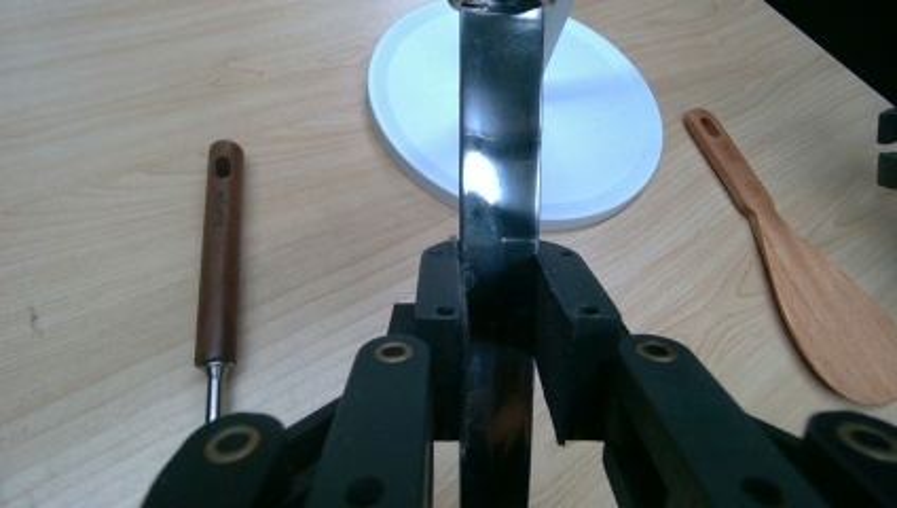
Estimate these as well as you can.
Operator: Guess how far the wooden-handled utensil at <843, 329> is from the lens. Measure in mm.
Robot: Approximately 274 mm.
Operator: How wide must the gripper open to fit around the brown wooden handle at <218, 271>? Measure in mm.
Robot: Approximately 17 mm.
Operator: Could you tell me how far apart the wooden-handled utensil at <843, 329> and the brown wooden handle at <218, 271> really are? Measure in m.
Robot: Approximately 0.352 m.
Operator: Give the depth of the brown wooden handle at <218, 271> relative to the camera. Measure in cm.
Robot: Approximately 21.6 cm.
